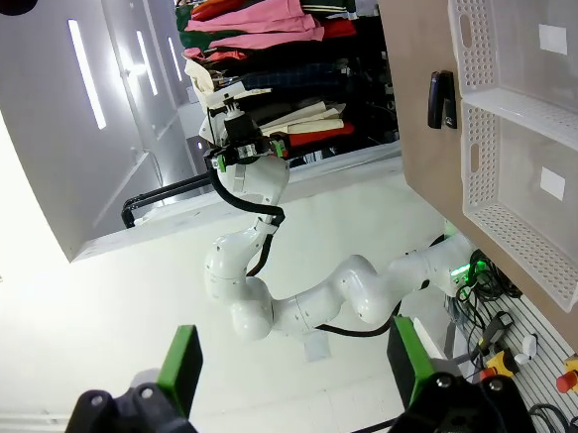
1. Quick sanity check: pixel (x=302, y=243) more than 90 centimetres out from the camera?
yep
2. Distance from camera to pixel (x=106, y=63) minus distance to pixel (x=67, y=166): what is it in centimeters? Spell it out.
eighty-six centimetres
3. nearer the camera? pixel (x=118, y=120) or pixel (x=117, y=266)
pixel (x=117, y=266)
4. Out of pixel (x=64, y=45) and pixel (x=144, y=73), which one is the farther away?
pixel (x=144, y=73)
